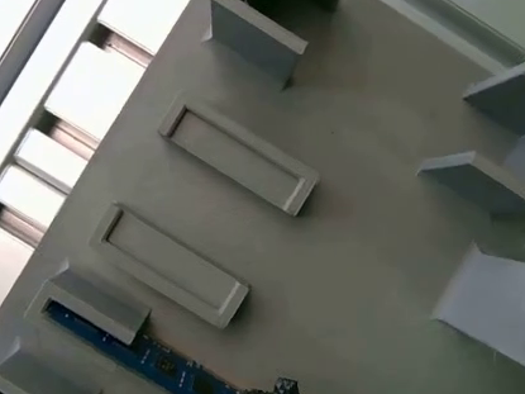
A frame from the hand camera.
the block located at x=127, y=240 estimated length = 2.2 inches
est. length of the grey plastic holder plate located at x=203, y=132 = 2.2 inches
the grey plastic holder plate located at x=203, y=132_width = 0.7 inches
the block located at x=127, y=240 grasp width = 0.7 inches
